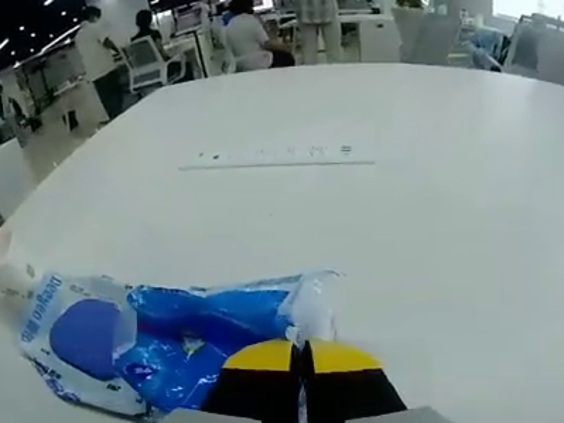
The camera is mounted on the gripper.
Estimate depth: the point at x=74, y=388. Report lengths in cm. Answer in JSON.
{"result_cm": 14.6}
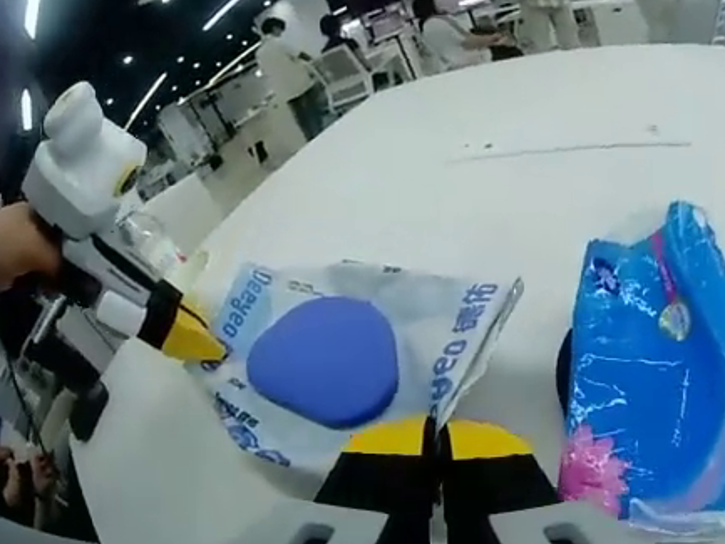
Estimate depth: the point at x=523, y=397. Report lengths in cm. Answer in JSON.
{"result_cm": 10.6}
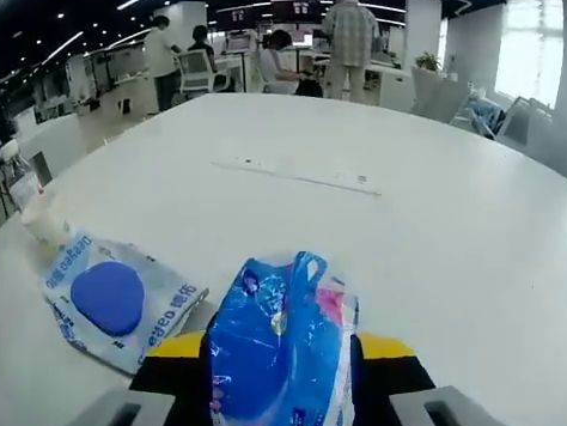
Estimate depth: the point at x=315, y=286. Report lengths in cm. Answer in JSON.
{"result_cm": 15.8}
